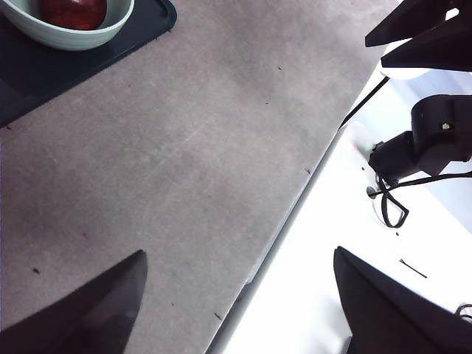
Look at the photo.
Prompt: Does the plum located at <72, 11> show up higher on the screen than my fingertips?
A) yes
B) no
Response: A

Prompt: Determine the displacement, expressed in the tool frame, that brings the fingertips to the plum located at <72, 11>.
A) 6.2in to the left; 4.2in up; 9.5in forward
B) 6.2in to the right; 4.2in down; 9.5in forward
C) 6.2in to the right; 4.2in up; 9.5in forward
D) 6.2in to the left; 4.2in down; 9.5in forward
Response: A

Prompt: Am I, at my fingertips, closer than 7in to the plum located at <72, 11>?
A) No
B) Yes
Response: A

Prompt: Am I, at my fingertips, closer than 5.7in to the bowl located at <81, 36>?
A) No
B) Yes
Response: A

